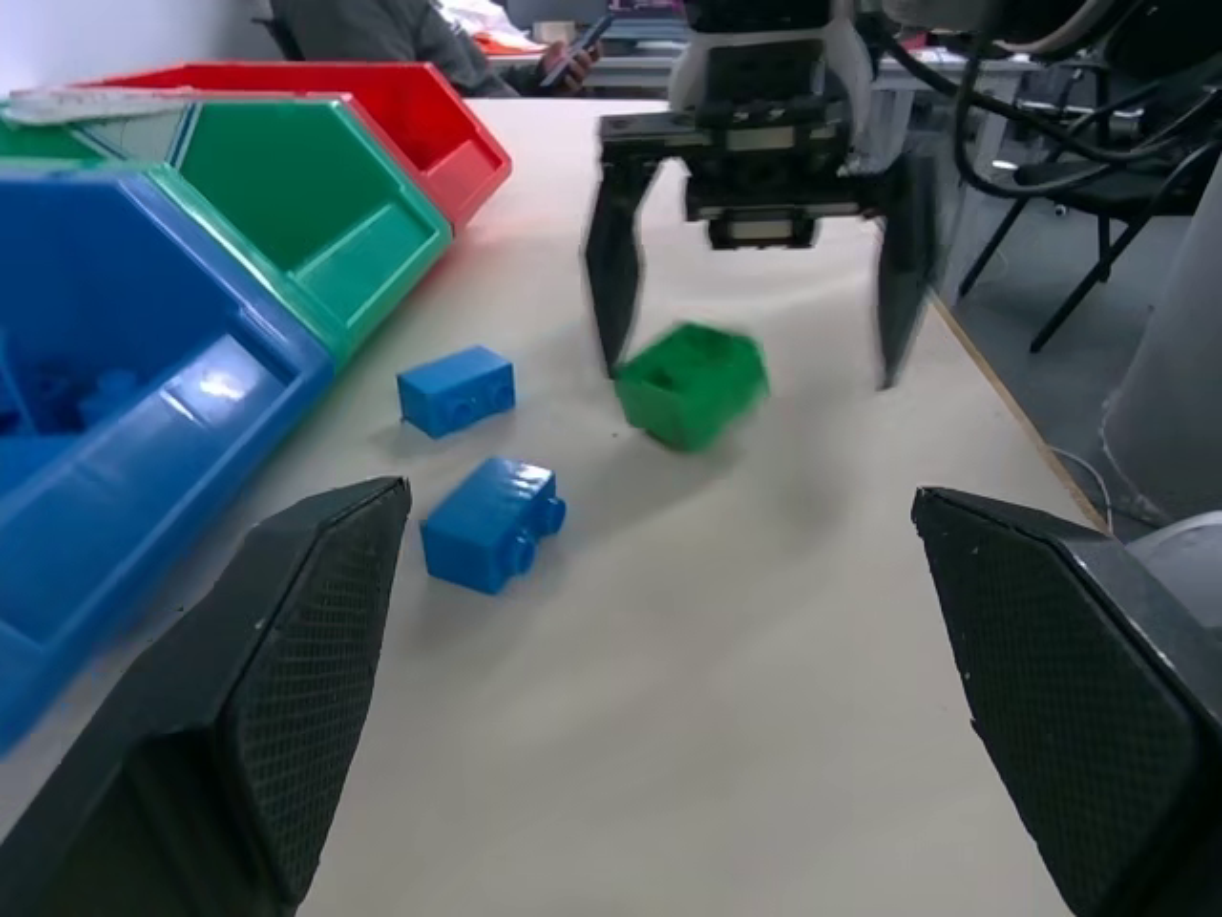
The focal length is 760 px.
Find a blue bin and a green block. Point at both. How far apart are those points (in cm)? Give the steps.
Blue bin: at (115, 381), depth ≈ 19.6 cm
Green block: at (692, 384), depth ≈ 22.0 cm
Offset across the image ≈ 15.4 cm
Depth offset = 22.0 − 19.6 = 2.4 cm
Total distance = √(offset across the image² + depth offset²) = √(15.4² + 2.4²) = 15.6 cm
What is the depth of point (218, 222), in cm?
19.9
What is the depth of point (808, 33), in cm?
21.6
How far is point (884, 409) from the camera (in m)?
0.24
